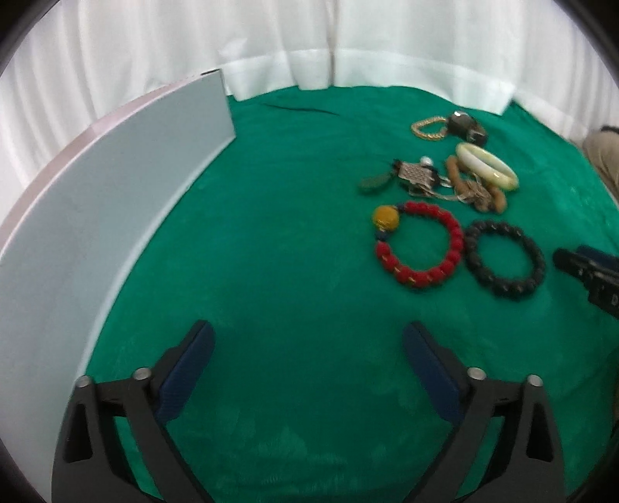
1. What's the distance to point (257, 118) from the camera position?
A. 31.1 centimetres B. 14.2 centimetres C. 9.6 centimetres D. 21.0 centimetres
A. 31.1 centimetres
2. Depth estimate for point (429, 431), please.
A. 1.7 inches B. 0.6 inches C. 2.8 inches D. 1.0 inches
C. 2.8 inches
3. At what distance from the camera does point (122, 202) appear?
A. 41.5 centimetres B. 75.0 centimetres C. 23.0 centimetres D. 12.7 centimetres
D. 12.7 centimetres
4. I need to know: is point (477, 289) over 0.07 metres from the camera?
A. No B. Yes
B. Yes
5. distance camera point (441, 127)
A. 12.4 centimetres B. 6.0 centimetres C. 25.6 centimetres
C. 25.6 centimetres
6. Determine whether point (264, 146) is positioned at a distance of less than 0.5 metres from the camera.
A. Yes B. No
A. Yes
